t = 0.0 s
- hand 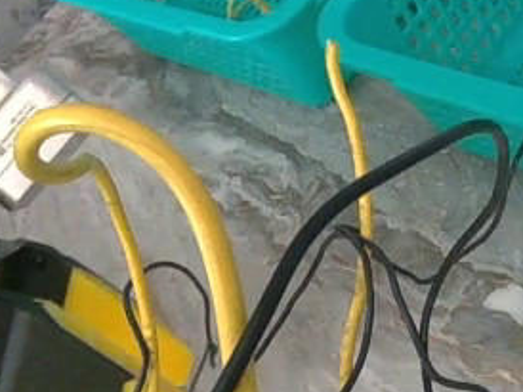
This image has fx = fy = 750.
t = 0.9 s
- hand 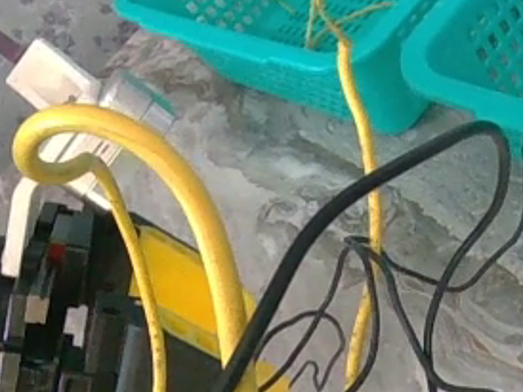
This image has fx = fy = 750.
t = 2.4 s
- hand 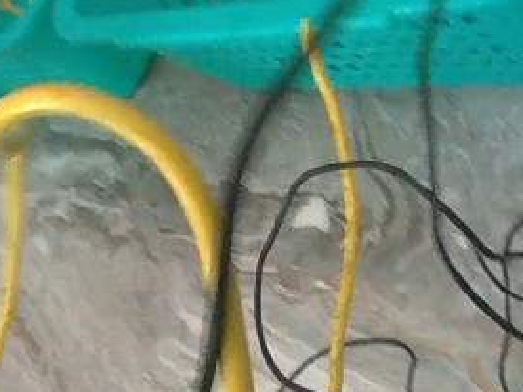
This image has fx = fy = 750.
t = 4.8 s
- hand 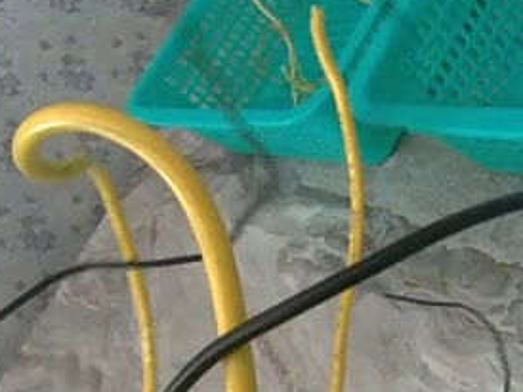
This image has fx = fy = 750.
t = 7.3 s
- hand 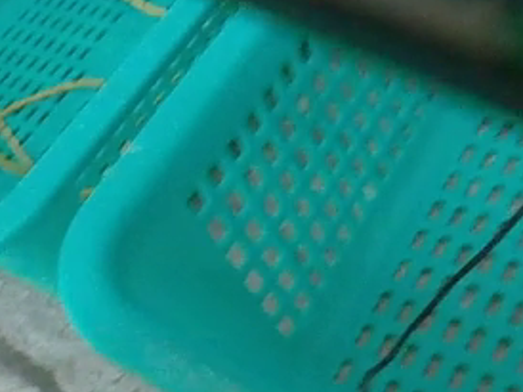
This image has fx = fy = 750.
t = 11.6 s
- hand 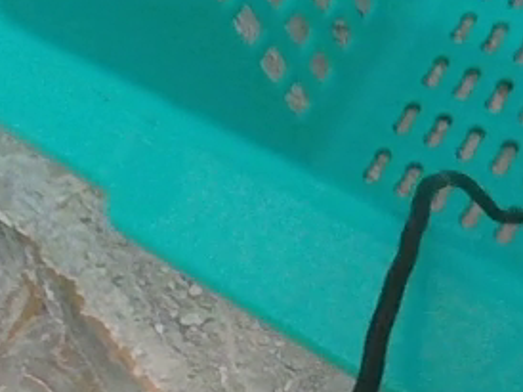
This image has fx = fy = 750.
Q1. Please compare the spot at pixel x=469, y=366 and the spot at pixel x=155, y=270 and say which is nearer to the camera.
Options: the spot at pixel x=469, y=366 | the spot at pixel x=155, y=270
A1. the spot at pixel x=469, y=366

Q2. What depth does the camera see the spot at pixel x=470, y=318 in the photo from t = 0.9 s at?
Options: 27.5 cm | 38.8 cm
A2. 38.8 cm

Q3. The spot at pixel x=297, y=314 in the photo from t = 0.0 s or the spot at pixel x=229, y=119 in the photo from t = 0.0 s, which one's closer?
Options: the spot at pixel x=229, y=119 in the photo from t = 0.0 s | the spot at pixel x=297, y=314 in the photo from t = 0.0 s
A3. the spot at pixel x=297, y=314 in the photo from t = 0.0 s

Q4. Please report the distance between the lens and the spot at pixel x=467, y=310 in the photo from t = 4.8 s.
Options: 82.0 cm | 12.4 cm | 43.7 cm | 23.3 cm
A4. 43.7 cm

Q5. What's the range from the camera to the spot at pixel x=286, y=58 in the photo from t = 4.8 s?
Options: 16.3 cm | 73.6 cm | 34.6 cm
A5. 73.6 cm

